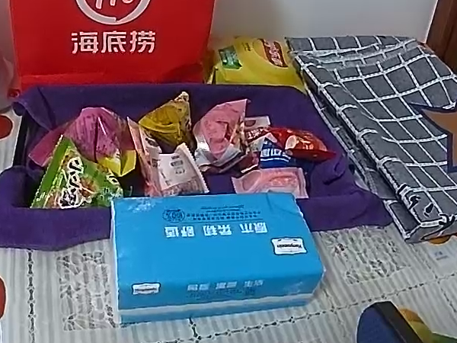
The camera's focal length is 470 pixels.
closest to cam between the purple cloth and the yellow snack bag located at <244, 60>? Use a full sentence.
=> Looking at the purple cloth and the yellow snack bag located at <244, 60>, what sits nearer the lens is the purple cloth.
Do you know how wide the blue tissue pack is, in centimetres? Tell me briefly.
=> Edge to edge, the blue tissue pack spans 9.3cm.
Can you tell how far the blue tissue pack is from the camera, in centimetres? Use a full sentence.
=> The camera is separated from the blue tissue pack by 33.5cm.
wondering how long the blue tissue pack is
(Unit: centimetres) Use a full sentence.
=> Judging from the image, the blue tissue pack is about 15.2cm long.
